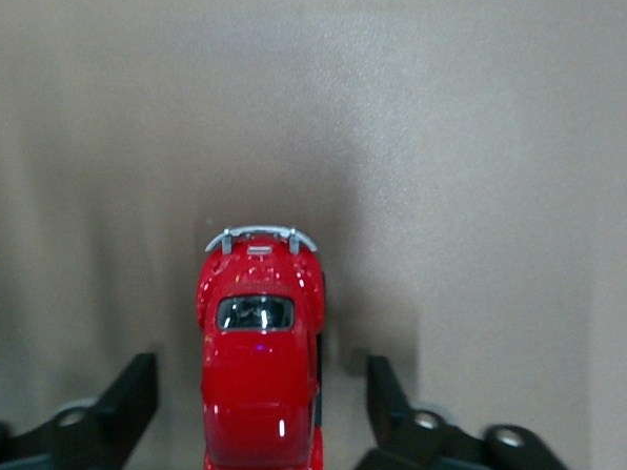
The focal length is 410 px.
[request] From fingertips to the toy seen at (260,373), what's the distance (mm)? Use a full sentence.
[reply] Measured from the fingertips, the toy seen at (260,373) is 49 mm away.
